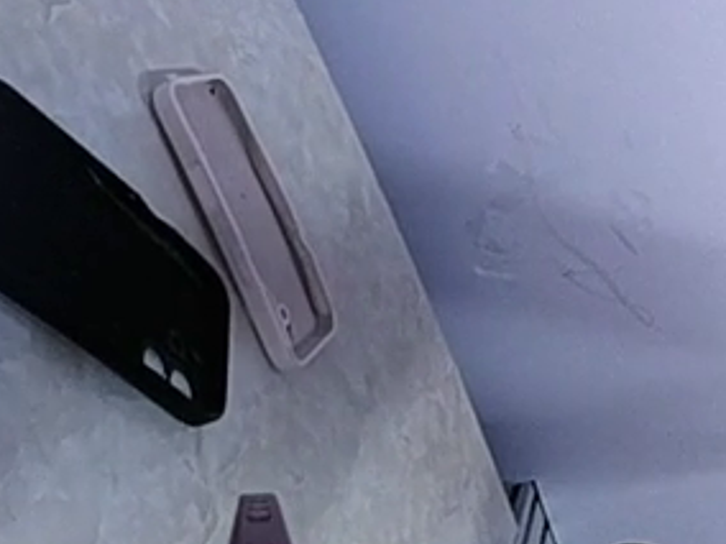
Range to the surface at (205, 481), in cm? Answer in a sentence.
The estimated depth of the surface at (205, 481) from the camera is 34.4 cm.

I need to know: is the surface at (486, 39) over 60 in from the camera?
No

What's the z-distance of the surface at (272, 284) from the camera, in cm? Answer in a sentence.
From the viewpoint of this photo, the surface at (272, 284) is 45.4 cm away.

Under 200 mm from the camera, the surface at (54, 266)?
No

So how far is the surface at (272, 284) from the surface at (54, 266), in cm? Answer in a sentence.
The direct distance between the surface at (272, 284) and the surface at (54, 266) works out to 16.7 cm.

